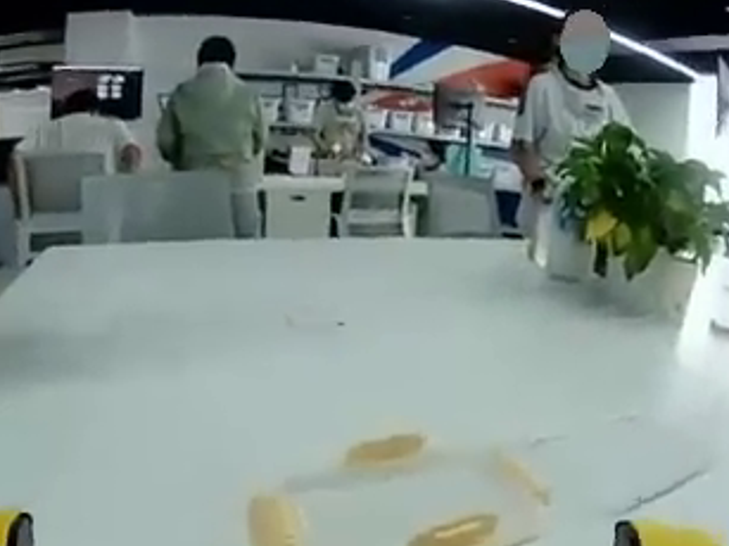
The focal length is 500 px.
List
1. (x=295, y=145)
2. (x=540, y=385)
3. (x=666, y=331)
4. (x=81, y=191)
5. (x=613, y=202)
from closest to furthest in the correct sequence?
(x=540, y=385) → (x=666, y=331) → (x=613, y=202) → (x=81, y=191) → (x=295, y=145)

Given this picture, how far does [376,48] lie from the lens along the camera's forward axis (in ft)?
18.189

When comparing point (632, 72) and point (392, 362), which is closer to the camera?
point (392, 362)

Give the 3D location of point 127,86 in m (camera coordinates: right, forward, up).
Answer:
(-1.716, 3.214, 1.385)

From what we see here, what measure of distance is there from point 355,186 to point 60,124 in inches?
78.97

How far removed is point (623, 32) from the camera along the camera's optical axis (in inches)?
193.75

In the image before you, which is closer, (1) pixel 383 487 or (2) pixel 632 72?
(1) pixel 383 487

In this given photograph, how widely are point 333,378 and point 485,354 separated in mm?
199

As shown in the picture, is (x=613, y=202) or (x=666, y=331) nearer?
(x=666, y=331)

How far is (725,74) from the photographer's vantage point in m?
2.168

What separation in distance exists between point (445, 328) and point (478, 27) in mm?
6055

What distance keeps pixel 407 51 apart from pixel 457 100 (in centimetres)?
96.1

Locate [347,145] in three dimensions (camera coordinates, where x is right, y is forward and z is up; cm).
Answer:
(-15.8, 491.0, 126.6)

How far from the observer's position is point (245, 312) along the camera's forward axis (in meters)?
0.691

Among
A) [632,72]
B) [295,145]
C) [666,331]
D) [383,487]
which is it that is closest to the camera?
[383,487]

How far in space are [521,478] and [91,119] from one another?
2.575 meters

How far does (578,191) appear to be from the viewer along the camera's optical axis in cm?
90.4

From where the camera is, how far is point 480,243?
4.609 ft

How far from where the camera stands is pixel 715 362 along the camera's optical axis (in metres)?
0.594

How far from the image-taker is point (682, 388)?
512mm

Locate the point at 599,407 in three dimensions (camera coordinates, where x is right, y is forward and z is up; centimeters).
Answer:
(24.4, 46.5, -13.5)

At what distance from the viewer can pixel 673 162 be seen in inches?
30.94

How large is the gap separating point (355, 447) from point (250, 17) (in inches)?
222.08
